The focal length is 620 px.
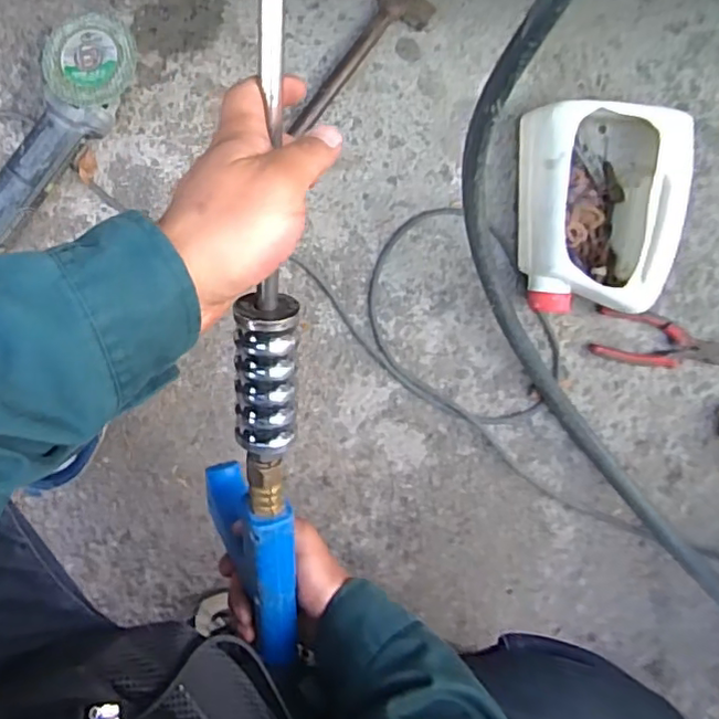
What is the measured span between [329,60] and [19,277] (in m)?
0.59

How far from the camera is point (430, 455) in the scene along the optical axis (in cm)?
79.6

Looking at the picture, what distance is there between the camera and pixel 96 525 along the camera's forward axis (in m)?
0.71

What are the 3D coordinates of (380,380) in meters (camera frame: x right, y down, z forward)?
(0.014, 0.017, 0.768)

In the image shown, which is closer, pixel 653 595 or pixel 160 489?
pixel 160 489

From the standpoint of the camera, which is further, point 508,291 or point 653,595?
point 653,595

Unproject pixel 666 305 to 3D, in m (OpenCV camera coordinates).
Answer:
(0.352, -0.078, 0.841)

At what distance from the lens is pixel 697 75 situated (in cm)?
81.4

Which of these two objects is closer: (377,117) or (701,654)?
(377,117)

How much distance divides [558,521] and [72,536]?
0.57 meters

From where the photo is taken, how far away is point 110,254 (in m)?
0.23

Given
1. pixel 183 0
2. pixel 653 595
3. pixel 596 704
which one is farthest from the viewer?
pixel 653 595

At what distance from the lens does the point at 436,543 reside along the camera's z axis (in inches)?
32.03

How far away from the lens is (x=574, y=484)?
84.7cm

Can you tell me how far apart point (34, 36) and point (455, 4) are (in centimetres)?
50.7

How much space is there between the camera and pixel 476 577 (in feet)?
2.74

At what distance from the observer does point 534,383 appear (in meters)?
0.80

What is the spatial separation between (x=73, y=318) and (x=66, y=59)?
473mm

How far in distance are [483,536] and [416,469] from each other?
0.378ft

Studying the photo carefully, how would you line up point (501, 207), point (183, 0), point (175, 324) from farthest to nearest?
point (501, 207) > point (183, 0) > point (175, 324)

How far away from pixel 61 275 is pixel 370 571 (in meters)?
0.65

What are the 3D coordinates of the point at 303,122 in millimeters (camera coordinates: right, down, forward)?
(-68, -279, 688)

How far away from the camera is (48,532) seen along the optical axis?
0.70m
